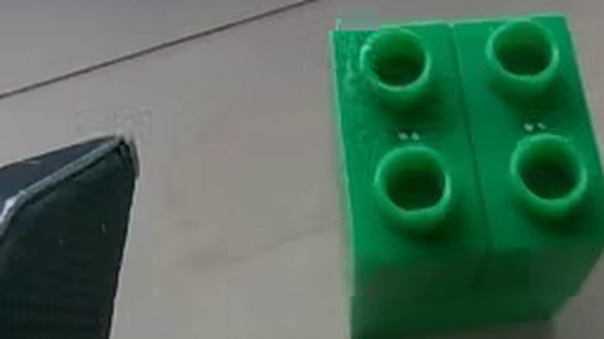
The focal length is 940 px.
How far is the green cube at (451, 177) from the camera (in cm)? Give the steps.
True size ≈ 3.2 cm
Edges: (343, 185), (601, 167)
Size in the image = sqrt((601 - 343)^2 + (185 - 167)^2) = 259 px
Distance from the camera = focal length * true size / size in the image = 940 * 3.2 / 259 = 11.6 cm
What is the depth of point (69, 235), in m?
0.081
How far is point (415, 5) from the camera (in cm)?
17.3
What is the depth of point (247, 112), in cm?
15.9
